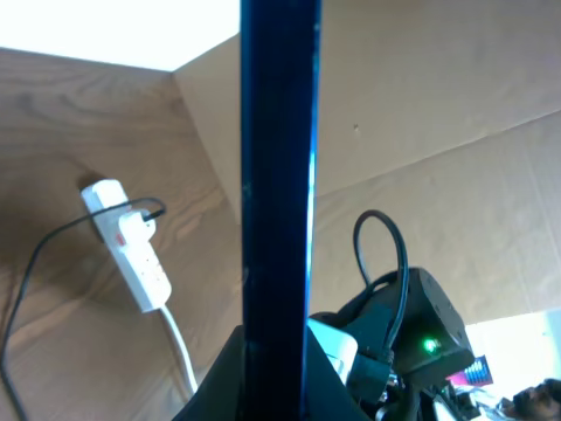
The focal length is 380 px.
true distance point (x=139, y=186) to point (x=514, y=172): 72.4 cm
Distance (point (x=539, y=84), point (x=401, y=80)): 24.6 cm
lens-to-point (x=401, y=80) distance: 77.1 cm
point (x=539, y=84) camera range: 70.4 cm
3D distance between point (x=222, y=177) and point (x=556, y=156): 72.0 cm
